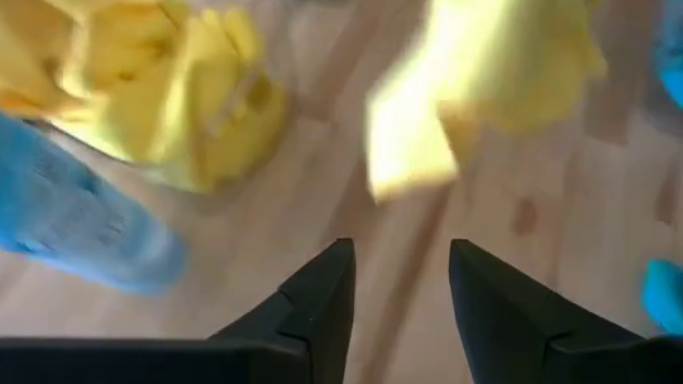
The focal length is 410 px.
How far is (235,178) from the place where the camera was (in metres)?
0.376

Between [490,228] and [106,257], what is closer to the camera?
[106,257]

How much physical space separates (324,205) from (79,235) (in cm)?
18.0

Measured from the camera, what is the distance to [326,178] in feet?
1.207

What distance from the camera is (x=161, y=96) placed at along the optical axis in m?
0.322

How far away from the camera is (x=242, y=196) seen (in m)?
0.369

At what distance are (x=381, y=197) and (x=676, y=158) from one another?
26.3 centimetres

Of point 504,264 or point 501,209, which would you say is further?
point 501,209

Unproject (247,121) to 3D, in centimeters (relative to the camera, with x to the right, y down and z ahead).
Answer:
(-7.9, -5.9, 35.2)

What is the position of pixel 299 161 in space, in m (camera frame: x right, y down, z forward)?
(-0.038, -0.028, 0.379)

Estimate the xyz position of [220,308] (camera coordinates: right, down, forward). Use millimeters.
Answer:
(-94, 92, 329)

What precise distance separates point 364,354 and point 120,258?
17.9cm

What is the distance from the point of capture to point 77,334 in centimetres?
33.3

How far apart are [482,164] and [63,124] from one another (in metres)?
0.336

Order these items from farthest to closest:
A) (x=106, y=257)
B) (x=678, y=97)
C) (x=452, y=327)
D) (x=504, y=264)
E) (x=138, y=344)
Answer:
(x=678, y=97) > (x=452, y=327) > (x=106, y=257) > (x=504, y=264) > (x=138, y=344)

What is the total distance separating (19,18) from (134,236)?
18.6 cm

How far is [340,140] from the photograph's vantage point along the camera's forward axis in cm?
38.3

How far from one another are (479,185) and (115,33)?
1.018ft

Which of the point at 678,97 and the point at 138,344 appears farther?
the point at 678,97

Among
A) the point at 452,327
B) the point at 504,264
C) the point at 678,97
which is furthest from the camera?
the point at 678,97

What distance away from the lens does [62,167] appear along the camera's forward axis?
221 mm

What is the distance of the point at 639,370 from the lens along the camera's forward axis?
4.1 cm

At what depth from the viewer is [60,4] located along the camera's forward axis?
0.295 meters
